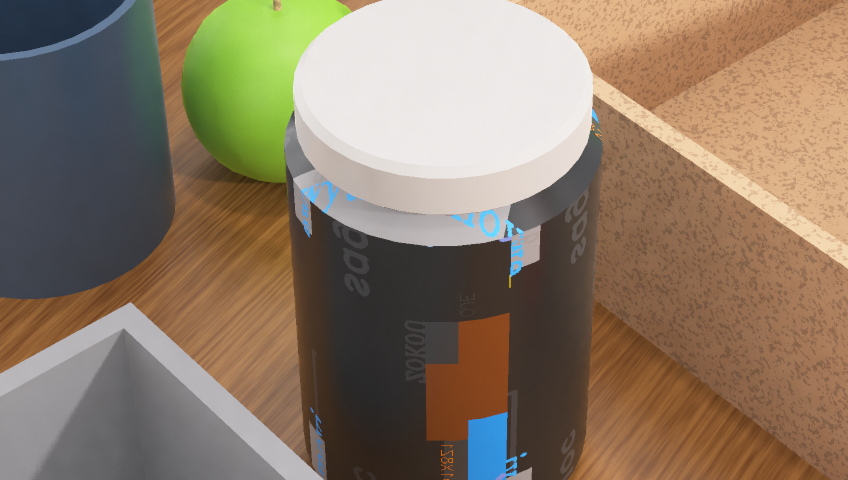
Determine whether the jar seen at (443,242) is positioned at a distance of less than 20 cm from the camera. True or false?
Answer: False.
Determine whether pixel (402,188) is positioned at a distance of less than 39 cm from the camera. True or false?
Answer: False.
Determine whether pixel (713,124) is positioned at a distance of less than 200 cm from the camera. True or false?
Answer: True.
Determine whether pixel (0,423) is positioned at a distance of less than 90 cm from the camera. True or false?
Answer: True.
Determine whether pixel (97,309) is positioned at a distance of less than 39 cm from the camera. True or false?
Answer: False.
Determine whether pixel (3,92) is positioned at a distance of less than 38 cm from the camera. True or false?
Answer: False.
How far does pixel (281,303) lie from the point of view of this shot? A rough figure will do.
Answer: The camera depth at pixel (281,303) is 65 cm.
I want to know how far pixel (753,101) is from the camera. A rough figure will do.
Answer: The estimated depth of pixel (753,101) from the camera is 71 cm.
